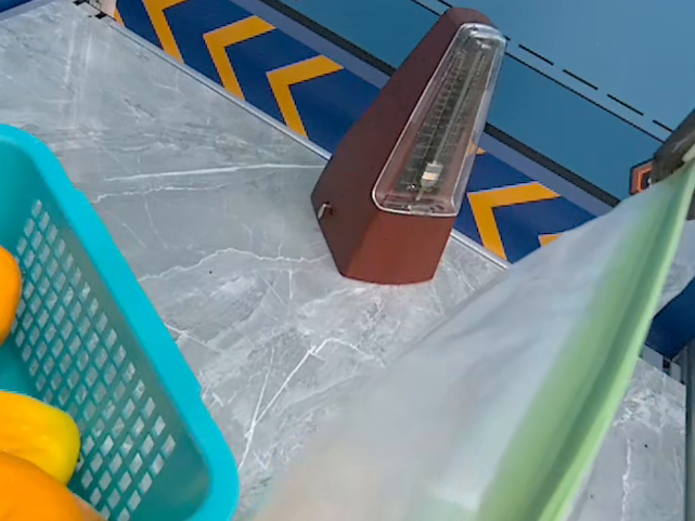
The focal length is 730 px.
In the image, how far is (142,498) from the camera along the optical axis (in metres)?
0.343

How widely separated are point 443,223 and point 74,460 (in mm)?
347

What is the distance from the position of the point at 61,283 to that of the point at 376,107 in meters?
0.300

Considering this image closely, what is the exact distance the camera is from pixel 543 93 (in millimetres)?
701

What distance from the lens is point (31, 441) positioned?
344mm

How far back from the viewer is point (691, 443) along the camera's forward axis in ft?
2.104

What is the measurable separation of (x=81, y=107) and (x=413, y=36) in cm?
32.1

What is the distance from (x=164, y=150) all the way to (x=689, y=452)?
0.506m

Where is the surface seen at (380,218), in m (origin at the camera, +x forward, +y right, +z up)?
(0.575, 0.022, 0.031)

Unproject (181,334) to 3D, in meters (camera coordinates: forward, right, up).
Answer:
(0.493, -0.117, -0.047)

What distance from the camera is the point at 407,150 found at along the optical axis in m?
0.563

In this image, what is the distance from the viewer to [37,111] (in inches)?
23.51

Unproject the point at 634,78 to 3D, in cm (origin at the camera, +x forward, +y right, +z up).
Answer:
(66.7, 24.8, 15.0)

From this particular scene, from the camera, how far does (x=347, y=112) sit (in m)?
0.784

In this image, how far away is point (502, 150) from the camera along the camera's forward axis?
2.431 ft

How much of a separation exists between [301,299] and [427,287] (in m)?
0.126

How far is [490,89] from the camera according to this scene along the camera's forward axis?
1.813 feet

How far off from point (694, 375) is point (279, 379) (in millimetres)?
424
